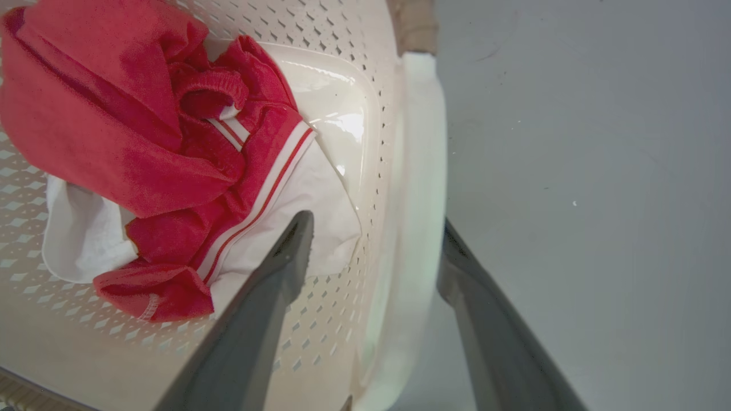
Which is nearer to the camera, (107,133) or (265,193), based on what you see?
(107,133)

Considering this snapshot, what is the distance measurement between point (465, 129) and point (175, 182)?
0.736ft

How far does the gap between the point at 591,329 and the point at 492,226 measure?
13.1 cm

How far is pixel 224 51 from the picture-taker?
226 mm

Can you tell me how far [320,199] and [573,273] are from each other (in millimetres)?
227

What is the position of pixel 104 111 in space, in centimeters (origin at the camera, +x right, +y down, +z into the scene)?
(-15.8, -5.6, 16.8)

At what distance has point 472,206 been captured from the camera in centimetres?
23.9

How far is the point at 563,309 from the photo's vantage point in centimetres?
24.5

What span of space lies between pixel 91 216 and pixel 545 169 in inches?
13.46

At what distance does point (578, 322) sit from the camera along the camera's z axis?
0.800 feet

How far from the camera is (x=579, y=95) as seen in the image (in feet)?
0.694

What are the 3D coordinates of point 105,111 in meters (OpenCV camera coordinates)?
(-0.158, -0.057, 0.168)

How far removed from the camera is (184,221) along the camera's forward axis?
0.216m

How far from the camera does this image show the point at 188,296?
207mm

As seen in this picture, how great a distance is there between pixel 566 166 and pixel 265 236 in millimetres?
252

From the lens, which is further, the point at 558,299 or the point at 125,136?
the point at 558,299

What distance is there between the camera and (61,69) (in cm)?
15.1

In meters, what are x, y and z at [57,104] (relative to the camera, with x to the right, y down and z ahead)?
(-0.174, -0.056, 0.153)

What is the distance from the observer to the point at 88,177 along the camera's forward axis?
0.172m

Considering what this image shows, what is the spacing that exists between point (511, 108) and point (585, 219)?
112mm
